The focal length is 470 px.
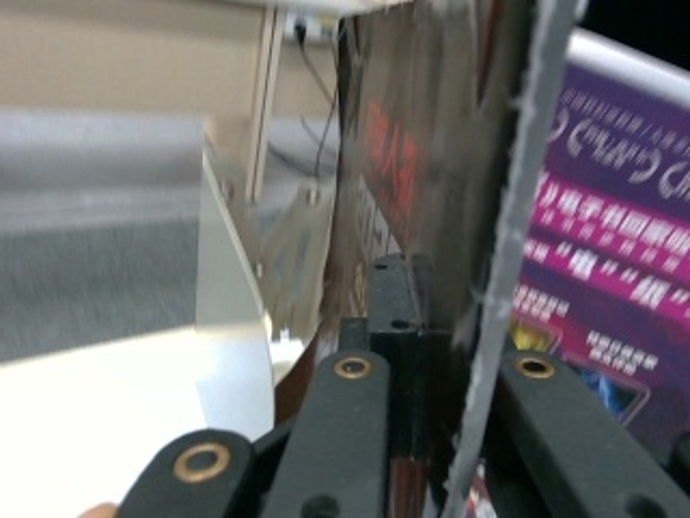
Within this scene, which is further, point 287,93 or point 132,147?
point 132,147

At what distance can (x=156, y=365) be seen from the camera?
1.111 ft

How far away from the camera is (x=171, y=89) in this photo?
1355 mm

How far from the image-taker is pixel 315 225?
0.930ft

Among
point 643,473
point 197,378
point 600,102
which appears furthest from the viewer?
point 197,378

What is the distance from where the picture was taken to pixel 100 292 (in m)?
1.26

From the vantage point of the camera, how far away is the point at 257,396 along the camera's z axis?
0.18 metres

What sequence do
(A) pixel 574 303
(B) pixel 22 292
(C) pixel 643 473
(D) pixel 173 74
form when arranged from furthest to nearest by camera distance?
(D) pixel 173 74
(B) pixel 22 292
(A) pixel 574 303
(C) pixel 643 473

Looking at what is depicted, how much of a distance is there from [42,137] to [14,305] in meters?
0.89

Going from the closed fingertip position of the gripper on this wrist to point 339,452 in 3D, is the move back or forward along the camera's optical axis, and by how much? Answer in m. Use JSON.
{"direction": "back", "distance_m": 0.054}

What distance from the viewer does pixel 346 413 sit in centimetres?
6.5

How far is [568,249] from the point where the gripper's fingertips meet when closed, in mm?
147

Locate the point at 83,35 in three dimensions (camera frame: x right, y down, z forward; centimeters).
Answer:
(-63.1, -54.1, 117.1)

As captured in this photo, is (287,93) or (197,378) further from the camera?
(287,93)

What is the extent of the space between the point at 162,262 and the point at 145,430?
1.18 metres

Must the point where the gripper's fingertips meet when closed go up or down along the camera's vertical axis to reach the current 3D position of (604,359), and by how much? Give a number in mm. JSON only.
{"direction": "down", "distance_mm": 42}

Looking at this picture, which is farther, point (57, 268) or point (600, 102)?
point (57, 268)

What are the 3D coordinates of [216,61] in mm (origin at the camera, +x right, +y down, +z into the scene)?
(-364, -564, 1361)

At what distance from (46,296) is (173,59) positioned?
0.70m

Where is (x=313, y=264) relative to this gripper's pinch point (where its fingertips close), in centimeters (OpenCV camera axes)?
(-3.7, -0.4, 19.3)

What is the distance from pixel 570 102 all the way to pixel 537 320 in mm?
110

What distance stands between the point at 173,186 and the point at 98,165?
27.8 centimetres

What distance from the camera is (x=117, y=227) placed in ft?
4.84

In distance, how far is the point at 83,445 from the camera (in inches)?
11.18

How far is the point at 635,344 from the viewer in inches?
8.45

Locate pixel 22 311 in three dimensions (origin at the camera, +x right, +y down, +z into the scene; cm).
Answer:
(-76.3, 12.6, 115.9)

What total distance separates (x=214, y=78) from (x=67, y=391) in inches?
49.62
